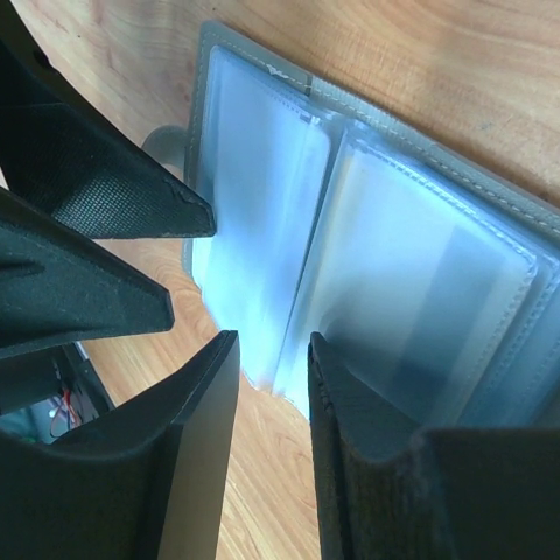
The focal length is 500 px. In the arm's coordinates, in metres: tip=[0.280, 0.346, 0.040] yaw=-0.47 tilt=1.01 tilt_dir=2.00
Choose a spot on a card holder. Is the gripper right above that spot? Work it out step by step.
Card holder: pixel (509, 321)
Where the gripper would land: (322, 325)
Offset right in the picture: about 0.065 m
Offset up in the picture: about 0.025 m
Picture right, in the arm's axes = (cos(yaw), sin(yaw)) = (cos(-0.47), sin(-0.47)) = (0.892, -0.453)
Picture up, in the arm's axes = (-sin(yaw), cos(yaw)) = (0.453, 0.892)
Move = offset right * picture right + offset up * picture up = 0.065 * (0.892, -0.453) + 0.025 * (0.453, 0.892) = (0.069, -0.007) m
New position = tip + move = (0.280, 0.346) + (0.069, -0.007) = (0.349, 0.339) m
Length of the move = sqrt(0.069^2 + (-0.007)^2) = 0.069 m
Lined up (within 0.02 m)? 0.069 >= 0.02, so no
